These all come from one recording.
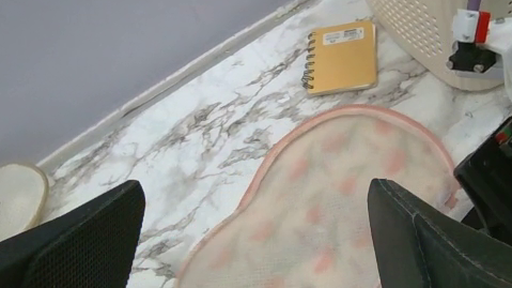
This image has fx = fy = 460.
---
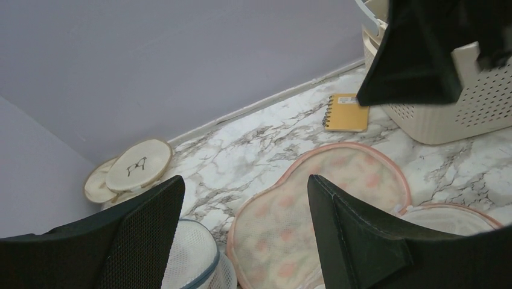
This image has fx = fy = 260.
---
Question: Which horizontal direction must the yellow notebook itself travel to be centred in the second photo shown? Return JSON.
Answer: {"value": "left"}

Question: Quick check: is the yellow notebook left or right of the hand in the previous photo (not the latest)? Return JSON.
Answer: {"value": "right"}

